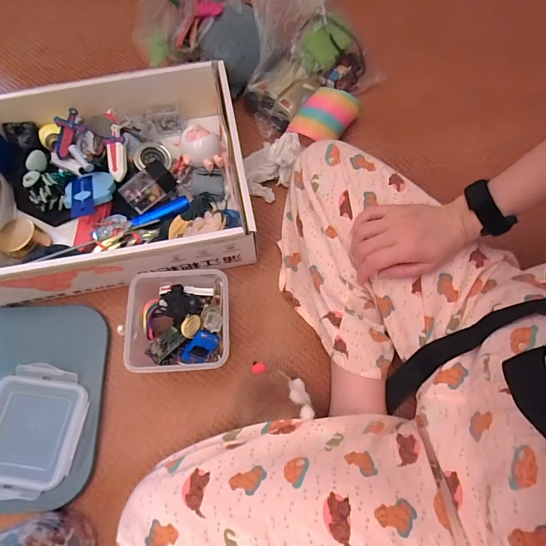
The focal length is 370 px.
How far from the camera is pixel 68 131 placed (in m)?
0.559

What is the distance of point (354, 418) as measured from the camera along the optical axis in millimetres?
433

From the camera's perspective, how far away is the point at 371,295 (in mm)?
462

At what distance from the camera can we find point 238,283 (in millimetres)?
558

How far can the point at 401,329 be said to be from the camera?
1.505 feet

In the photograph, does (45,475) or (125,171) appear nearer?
(45,475)

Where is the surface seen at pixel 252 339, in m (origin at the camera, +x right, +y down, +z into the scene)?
(-0.029, 0.096, 0.526)

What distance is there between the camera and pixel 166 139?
0.645 m

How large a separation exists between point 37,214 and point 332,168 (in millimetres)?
480

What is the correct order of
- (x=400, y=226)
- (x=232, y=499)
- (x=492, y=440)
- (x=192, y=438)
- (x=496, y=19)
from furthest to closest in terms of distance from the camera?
(x=496, y=19) → (x=192, y=438) → (x=400, y=226) → (x=232, y=499) → (x=492, y=440)

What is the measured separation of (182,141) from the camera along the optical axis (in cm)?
57.0

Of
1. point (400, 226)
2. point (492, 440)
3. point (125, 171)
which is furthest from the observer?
point (125, 171)

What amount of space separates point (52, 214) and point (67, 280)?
17.1cm

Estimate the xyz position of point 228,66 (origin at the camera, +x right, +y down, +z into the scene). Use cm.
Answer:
(-7.2, -33.9, 60.1)

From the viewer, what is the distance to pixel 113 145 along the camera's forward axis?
1.875 feet

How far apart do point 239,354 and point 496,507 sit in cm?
33.0

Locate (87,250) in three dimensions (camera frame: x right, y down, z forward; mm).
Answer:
(-269, -32, 531)

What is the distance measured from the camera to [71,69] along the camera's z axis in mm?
743

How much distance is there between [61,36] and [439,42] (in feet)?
2.470

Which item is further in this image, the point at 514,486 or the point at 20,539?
the point at 20,539

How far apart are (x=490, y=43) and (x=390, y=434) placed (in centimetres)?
77.7

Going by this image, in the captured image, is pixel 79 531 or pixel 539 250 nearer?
pixel 79 531

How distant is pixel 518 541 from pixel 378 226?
300 millimetres
